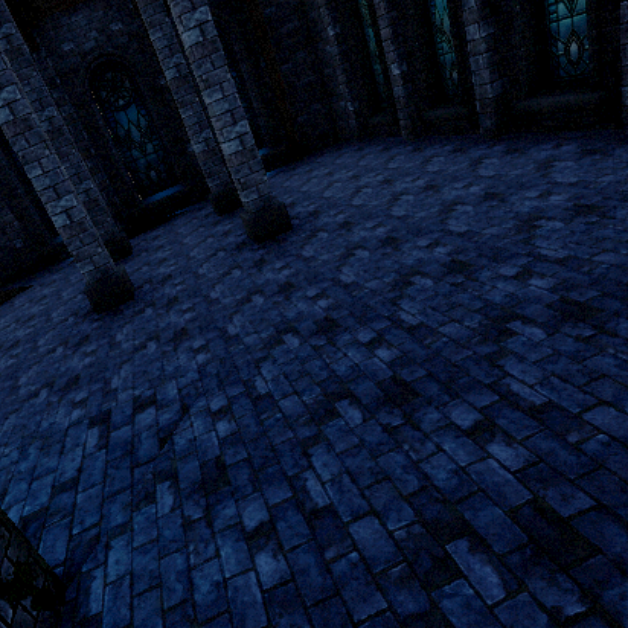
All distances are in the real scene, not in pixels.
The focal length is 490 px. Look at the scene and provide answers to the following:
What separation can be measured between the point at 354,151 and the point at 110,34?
24.5 feet

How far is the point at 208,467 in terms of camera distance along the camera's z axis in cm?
354

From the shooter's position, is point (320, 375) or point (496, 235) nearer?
point (320, 375)

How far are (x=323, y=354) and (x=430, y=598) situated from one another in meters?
2.53

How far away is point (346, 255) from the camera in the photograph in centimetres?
674

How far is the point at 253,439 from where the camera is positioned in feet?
12.1

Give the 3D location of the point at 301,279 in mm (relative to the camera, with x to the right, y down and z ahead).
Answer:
(-210, -423, 6467)

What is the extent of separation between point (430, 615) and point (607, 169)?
6011 mm

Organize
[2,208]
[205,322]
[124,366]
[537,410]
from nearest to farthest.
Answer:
[537,410] < [124,366] < [205,322] < [2,208]

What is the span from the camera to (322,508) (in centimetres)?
289

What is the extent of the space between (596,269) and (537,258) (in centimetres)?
59

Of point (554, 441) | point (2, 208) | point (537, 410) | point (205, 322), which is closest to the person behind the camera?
point (554, 441)

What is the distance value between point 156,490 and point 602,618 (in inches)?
108

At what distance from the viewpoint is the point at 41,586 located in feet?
8.48

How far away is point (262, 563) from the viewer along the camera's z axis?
264 centimetres

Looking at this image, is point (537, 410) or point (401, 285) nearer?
point (537, 410)

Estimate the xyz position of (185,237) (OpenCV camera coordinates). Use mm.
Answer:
(-3125, -1798, 11493)

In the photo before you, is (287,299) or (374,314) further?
(287,299)

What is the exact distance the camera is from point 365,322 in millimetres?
4862

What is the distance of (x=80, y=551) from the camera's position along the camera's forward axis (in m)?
3.14

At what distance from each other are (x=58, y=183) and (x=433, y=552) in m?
7.48

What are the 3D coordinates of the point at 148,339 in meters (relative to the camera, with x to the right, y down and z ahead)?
(-2.24, 0.35, 6.31)

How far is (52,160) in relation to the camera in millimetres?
7291
